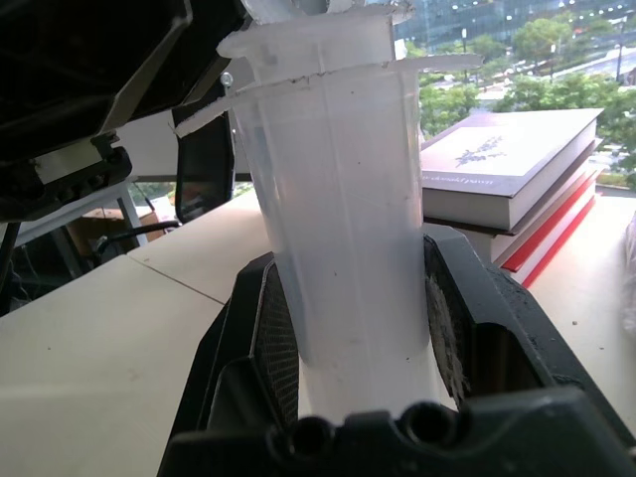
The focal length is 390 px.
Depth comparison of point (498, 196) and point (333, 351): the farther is point (498, 196).
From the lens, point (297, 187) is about 7.4 centimetres away.
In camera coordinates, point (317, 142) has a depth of 7.0 centimetres.
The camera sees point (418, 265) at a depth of 8.5 centimetres.
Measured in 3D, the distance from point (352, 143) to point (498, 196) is 22.9 centimetres.
